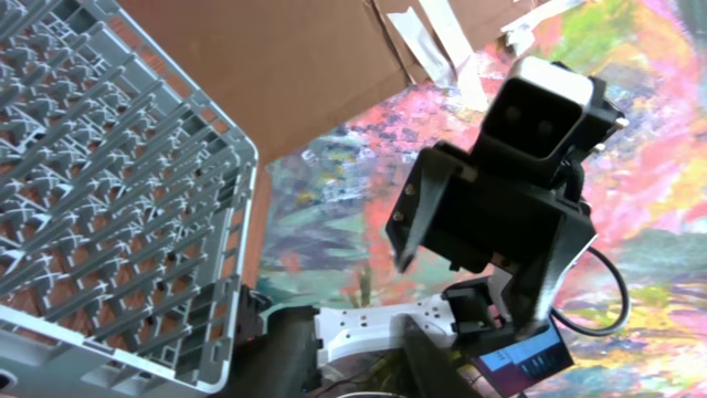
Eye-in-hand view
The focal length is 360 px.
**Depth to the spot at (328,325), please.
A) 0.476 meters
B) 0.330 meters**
A

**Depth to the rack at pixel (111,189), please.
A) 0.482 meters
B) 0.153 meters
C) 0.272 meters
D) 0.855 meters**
A

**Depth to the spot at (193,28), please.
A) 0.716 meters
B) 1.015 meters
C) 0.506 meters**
A

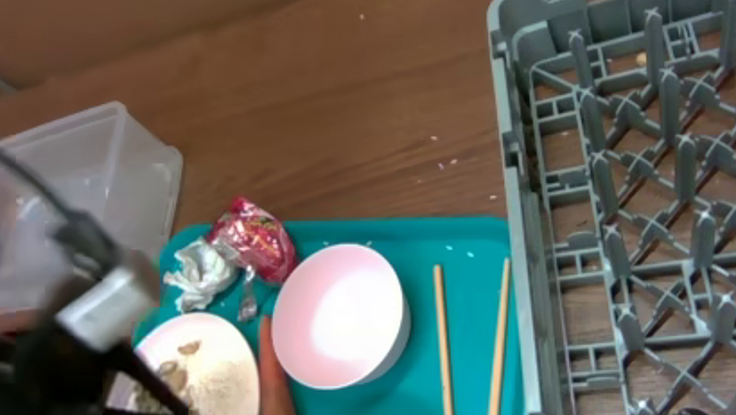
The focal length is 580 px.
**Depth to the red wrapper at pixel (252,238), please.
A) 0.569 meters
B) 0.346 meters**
A

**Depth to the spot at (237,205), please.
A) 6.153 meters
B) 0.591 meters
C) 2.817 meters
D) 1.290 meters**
B

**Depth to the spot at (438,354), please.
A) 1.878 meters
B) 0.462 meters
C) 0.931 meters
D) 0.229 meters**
B

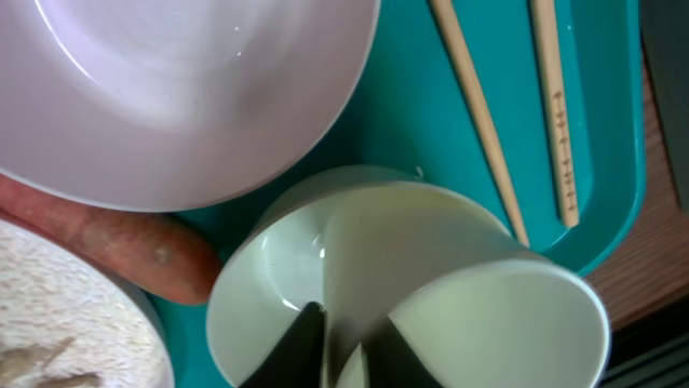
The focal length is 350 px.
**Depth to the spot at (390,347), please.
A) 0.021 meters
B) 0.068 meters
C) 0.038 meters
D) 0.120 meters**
B

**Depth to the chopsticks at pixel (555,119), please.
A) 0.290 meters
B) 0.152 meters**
B

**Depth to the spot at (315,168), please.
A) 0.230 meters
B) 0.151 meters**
B

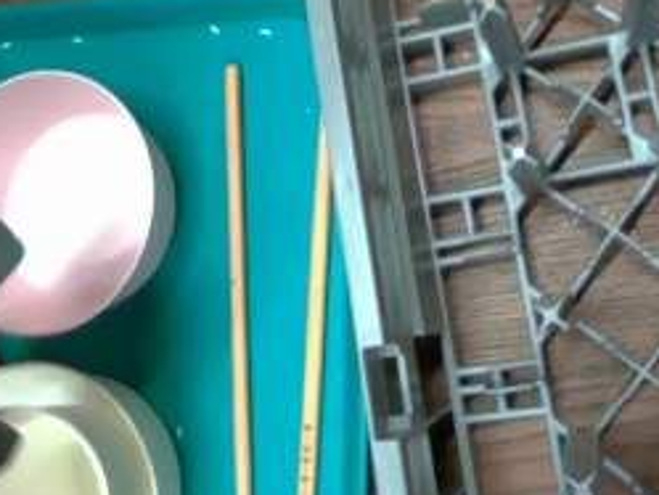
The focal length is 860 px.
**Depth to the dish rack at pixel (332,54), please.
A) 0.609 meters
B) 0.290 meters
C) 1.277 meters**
B

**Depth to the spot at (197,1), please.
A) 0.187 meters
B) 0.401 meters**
B

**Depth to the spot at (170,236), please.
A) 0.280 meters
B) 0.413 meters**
B

